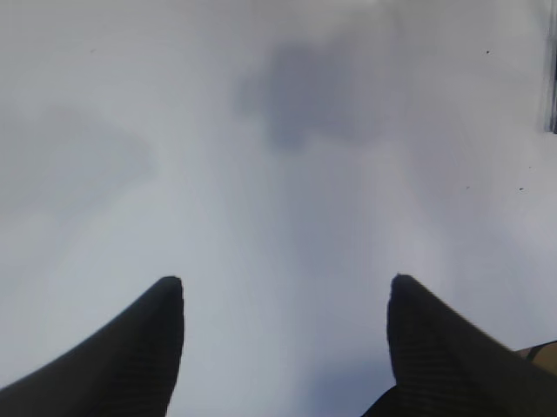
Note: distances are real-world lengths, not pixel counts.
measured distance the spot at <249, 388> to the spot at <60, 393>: 10 in
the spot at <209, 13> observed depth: 11 in
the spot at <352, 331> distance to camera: 12 in
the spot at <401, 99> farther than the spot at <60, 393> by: 9 in
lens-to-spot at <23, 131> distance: 10 in
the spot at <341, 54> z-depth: 11 in
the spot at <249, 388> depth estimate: 11 in
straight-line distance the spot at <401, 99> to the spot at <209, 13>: 5 in
